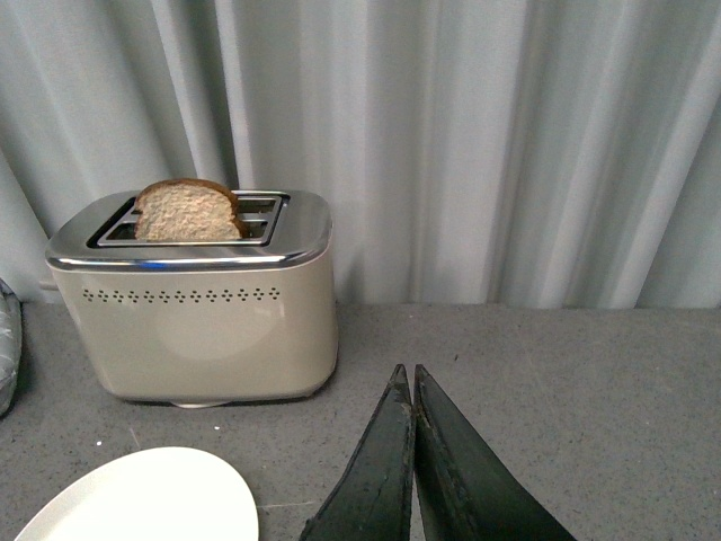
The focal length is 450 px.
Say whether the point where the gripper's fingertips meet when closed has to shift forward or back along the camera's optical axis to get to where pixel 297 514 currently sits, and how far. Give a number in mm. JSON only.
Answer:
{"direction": "forward", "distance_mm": 271}

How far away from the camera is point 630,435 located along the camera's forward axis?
435 millimetres

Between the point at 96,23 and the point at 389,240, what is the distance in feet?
1.318

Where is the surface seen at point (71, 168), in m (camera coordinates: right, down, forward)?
(-0.359, -0.133, 0.551)

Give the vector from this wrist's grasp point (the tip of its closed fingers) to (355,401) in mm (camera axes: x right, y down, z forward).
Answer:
(-14, 111, 375)

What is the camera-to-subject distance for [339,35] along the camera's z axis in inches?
18.78

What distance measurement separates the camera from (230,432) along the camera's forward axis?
1.455 feet

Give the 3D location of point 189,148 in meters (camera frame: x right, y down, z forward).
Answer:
(-0.208, -0.155, 0.542)

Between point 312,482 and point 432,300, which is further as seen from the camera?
point 432,300

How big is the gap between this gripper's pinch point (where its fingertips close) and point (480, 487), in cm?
3.8

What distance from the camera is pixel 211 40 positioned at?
0.495 metres

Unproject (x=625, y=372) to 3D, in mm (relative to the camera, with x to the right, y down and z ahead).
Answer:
(303, 110, 509)

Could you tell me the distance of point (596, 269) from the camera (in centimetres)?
62.8

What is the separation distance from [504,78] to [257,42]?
0.882ft

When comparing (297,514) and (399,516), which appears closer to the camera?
(399,516)

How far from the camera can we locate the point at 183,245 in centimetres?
38.6

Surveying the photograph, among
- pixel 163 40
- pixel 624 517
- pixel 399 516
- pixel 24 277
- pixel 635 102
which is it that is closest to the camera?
pixel 399 516

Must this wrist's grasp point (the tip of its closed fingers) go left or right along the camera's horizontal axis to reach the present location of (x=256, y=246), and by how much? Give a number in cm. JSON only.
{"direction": "left", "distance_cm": 9.8}

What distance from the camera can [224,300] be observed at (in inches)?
15.20

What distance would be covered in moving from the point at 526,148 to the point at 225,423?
472mm

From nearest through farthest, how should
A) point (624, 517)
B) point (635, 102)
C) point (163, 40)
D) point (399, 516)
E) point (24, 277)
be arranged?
point (399, 516), point (624, 517), point (163, 40), point (635, 102), point (24, 277)

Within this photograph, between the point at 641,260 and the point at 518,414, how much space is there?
29.2 cm

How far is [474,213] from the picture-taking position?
560mm

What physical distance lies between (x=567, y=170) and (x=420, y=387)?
1.721 feet

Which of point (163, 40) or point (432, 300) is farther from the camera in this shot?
point (432, 300)

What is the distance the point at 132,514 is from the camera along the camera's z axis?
370 mm

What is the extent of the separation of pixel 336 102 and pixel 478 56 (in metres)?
0.164
